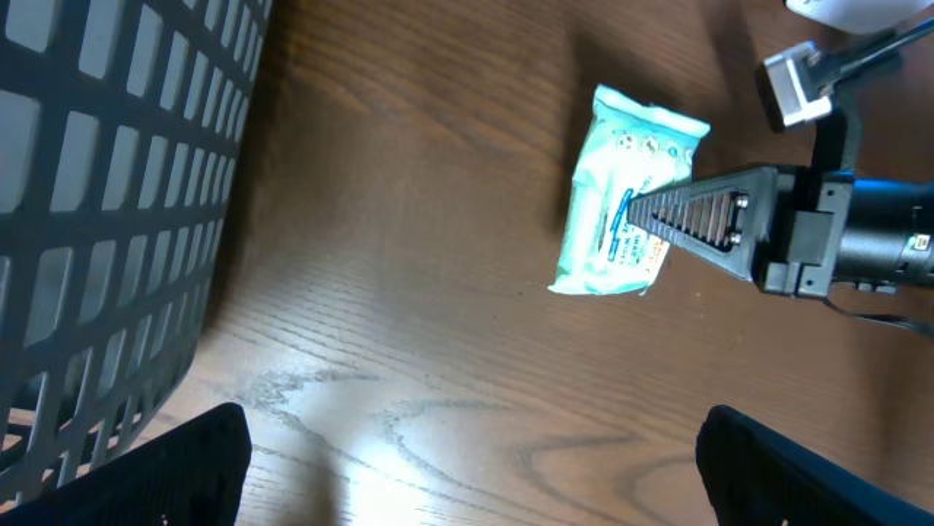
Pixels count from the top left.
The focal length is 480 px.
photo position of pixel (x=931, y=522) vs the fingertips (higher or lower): lower
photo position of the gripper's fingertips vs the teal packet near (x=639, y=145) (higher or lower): lower
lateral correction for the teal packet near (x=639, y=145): right
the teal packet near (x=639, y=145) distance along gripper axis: 22.1 centimetres
